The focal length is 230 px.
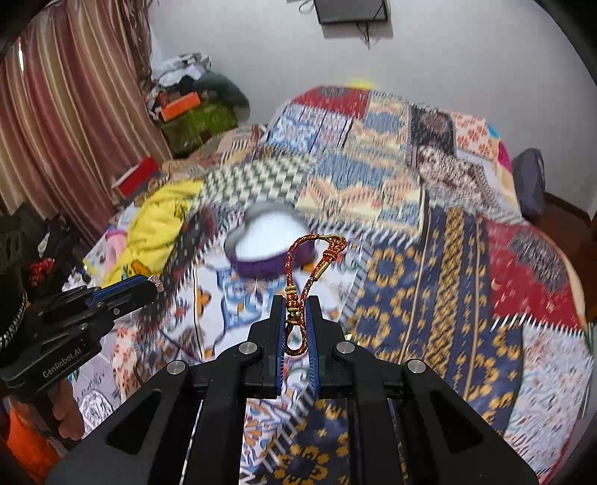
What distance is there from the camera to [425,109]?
1.831 ft

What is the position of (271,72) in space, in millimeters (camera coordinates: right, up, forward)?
(-133, 1200, 1260)

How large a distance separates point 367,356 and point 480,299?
0.195 m

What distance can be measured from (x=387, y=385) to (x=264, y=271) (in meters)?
0.199

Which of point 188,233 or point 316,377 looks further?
point 188,233

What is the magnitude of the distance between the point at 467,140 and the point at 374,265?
1.887 ft

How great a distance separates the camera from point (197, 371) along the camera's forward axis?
6.8cm

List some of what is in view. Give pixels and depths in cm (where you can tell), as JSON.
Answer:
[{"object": "red-and-gold cord bracelet", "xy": [302, 279]}, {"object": "bed", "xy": [429, 283], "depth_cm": 21.3}]

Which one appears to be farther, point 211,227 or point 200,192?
point 200,192

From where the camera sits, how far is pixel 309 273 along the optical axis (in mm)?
252

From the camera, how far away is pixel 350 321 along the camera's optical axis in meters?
0.207

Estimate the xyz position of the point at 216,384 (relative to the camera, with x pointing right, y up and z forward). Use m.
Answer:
(-0.023, -0.043, 0.060)

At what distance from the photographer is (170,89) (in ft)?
3.851

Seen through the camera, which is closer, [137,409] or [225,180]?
[137,409]

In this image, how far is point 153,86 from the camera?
140.9 cm

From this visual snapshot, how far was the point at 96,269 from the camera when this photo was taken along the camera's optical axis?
671mm

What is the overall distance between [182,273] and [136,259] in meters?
0.260

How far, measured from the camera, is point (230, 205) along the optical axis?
1.146 ft
